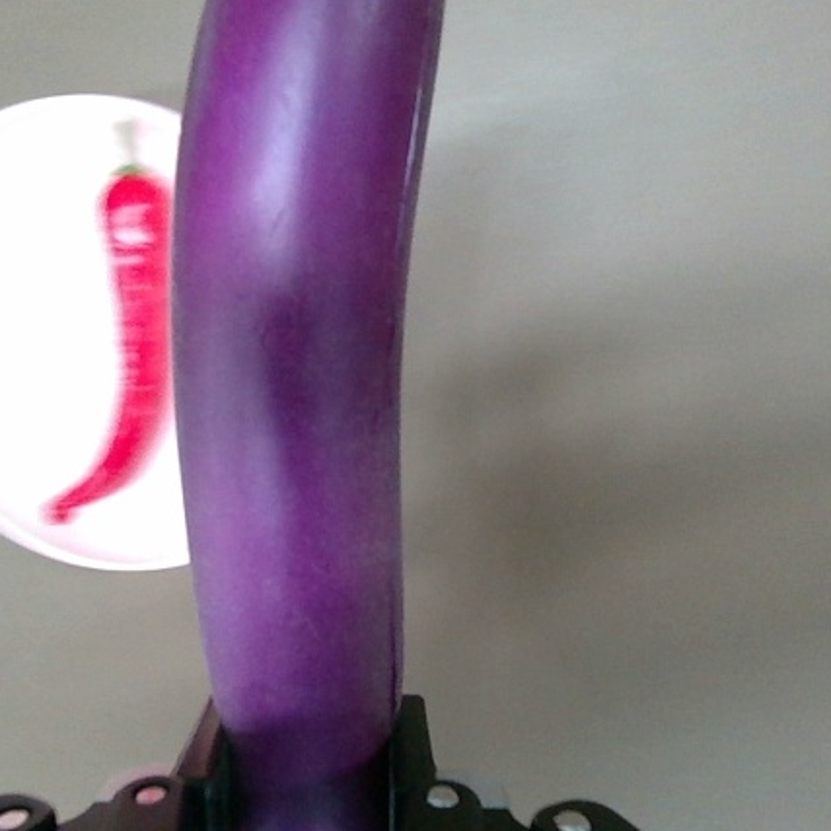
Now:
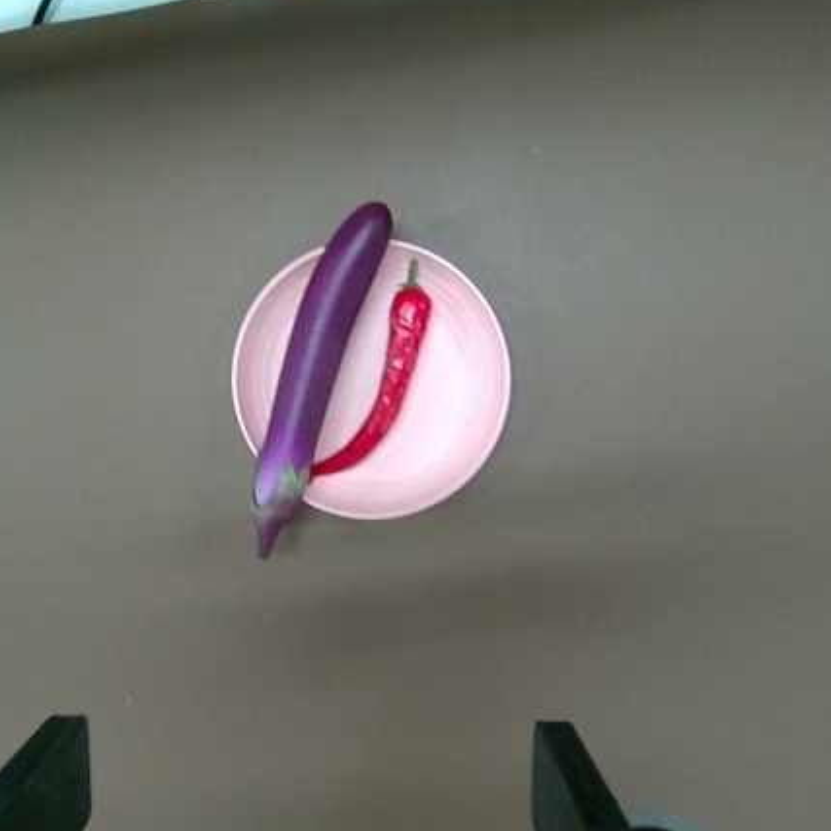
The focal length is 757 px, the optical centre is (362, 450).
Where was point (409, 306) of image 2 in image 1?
[129, 209]
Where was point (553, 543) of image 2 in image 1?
[466, 557]
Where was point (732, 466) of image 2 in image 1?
[757, 387]
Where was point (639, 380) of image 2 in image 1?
[567, 263]
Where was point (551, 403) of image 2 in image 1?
[421, 330]
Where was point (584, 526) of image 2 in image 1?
[512, 523]
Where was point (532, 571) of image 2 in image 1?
[439, 603]
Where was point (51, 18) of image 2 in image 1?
out of view
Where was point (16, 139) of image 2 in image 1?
out of view
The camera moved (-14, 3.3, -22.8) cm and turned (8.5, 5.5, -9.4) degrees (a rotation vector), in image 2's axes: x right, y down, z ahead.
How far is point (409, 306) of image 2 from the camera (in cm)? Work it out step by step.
Match in image 1: (129, 209)
Lens distortion: small
Corrected for the turn = (129, 209) rotated by (-8.5, -5.5, 9.4) degrees = (92, 282)
Shift in x = 92 − 409 = -317 px
Pixels from centre = 92 − 362 = -270 px
Depth = (focal length × move right − pixels from centre × move ahead) / shift = (757 × (-14) − (-270) × (-22.8)) / (-317) = (-10598 − 6156) / (-317) = -16754 / (-317) = 52.9 cm
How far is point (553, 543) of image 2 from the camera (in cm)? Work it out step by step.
Match in image 1: (466, 557)
Lens distortion: small
Corrected for the turn = (466, 557) rotated by (-8.5, -5.5, 9.4) degrees = (366, 683)
Shift in x = 366 − 553 = -187 px
Pixels from centre = 366 − 362 = 4 px
Depth = (focal length × move right − pixels from centre × move ahead) / shift = (757 × (-14) − 4 × (-22.8)) / (-187) = (-10598 − (-91.2)) / (-187) = -10506.8 / (-187) = 56.2 cm
